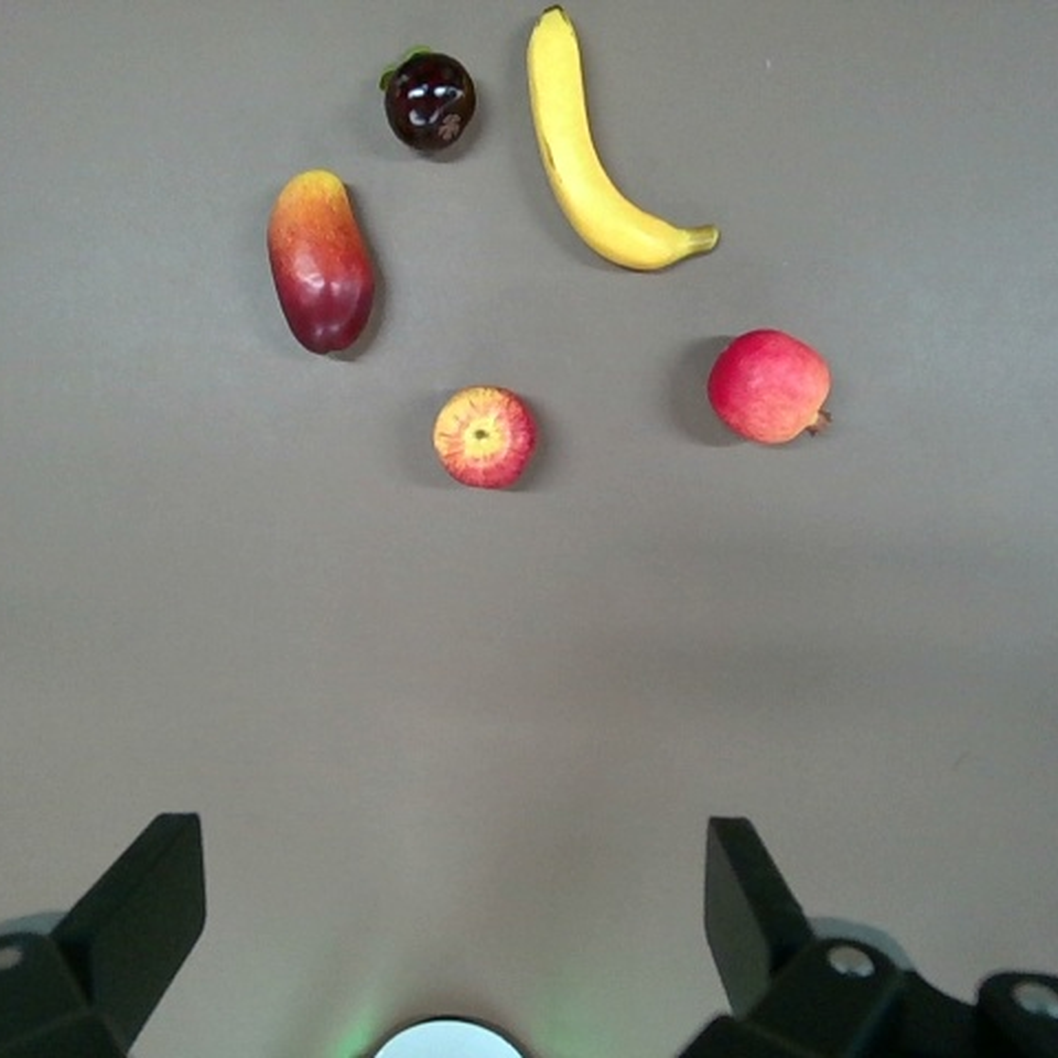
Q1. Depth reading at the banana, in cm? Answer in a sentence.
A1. By my estimate, the banana is 57.7 centimeters from the camera.

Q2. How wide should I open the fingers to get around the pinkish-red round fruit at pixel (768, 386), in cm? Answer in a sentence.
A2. Edge to edge, the pinkish-red round fruit at pixel (768, 386) spans 7.8 centimeters.

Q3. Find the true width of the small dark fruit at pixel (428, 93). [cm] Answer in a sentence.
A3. To fit around the small dark fruit at pixel (428, 93), the fingers should spread 5.9 centimeters.

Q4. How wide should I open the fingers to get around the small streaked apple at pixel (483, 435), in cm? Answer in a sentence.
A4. The estimated width of the small streaked apple at pixel (483, 435) is 6.8 centimeters.

